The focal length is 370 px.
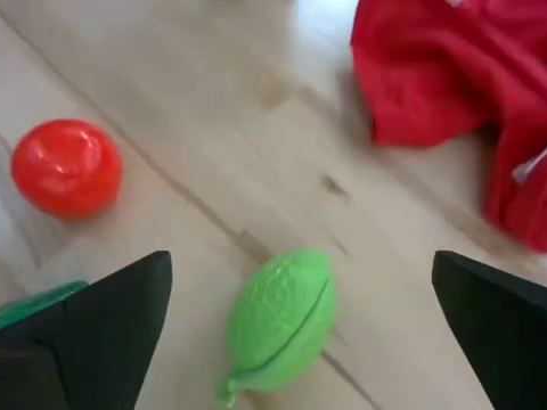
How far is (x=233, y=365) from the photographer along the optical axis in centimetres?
17.8

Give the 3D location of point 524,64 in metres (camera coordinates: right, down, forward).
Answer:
(0.157, -0.088, 0.228)

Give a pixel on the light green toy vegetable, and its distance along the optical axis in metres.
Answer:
(280, 316), 0.168 metres

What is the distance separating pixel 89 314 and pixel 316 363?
0.533ft

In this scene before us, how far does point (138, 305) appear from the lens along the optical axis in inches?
3.31

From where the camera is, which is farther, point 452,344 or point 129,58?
point 129,58

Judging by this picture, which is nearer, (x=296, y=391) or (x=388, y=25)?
(x=296, y=391)

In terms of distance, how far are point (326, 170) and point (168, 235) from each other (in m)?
0.109

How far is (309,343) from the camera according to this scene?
0.172m

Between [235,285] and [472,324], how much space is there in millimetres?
146

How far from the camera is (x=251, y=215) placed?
0.232 m

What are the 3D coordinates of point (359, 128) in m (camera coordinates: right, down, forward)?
(0.061, -0.054, 0.262)

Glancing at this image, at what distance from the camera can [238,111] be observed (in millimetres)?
258

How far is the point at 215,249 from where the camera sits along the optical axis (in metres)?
0.222

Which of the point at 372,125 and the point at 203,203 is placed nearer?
the point at 203,203

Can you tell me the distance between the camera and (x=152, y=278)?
91mm

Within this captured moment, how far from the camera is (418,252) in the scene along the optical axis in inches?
9.17

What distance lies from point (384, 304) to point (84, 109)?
229 millimetres
